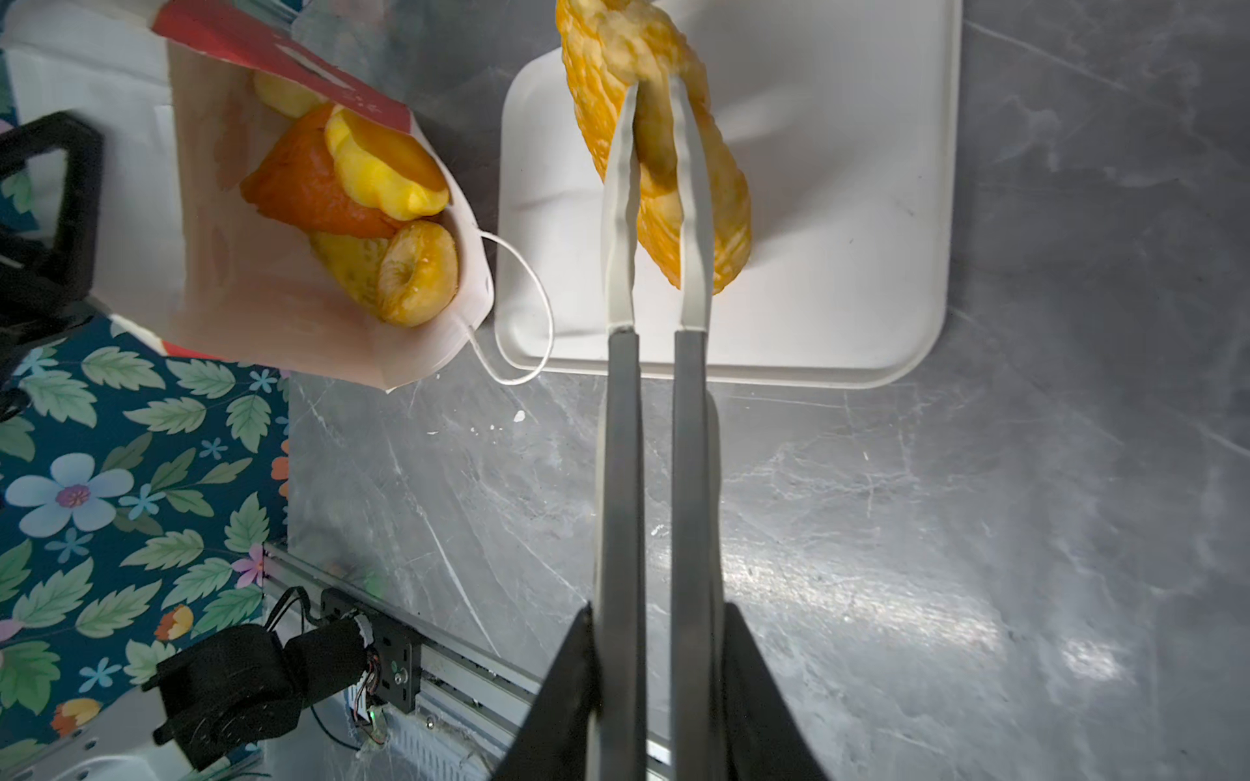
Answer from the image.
Side to side, the width of the yellow ridged pastry at (x=388, y=172) is about 2.2 inches.
The z-distance from the camera to the yellow ridged pastry at (x=388, y=172) is 12.5 inches.
The estimated depth of the white tray at (x=835, y=79) from the camera is 9.0 inches.
Straight-line distance, the yellow ridged pastry at (x=388, y=172) to the white tray at (x=835, y=79): 11.8 inches.
